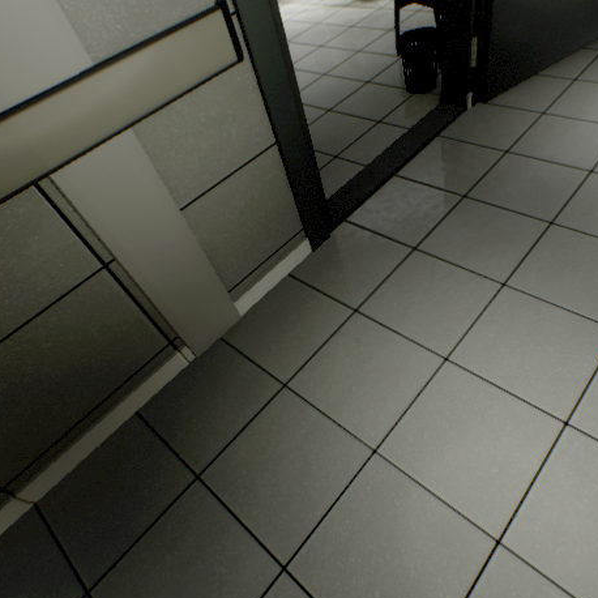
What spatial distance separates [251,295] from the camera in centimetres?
218

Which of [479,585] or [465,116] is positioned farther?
[465,116]

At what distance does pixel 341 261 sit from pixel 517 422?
119 cm

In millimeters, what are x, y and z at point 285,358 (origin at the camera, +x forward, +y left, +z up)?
(1936, 54, -278)

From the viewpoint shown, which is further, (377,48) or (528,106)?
(377,48)

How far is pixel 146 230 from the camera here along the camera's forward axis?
5.38 feet

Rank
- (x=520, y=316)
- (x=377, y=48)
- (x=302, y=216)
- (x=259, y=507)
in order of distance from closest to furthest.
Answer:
(x=259, y=507) < (x=520, y=316) < (x=302, y=216) < (x=377, y=48)

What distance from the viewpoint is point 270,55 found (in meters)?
1.71

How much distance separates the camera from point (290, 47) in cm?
458

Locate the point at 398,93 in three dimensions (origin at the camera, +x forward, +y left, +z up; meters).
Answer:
(3.37, -0.81, 1.63)

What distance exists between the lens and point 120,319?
1745mm

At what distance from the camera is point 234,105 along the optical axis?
172 cm

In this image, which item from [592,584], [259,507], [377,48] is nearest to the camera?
[592,584]

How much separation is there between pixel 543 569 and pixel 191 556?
45.9 inches

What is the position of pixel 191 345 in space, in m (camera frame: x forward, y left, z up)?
(2.01, 0.49, -0.22)

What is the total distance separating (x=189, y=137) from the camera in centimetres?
165

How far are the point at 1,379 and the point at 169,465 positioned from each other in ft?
2.17

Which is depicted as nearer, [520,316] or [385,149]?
[520,316]

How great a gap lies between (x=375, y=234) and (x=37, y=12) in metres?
1.63

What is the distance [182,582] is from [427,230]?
6.34 ft

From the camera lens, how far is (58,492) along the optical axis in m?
1.79

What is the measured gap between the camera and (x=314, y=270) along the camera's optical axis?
227 cm

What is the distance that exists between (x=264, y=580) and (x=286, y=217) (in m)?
1.57
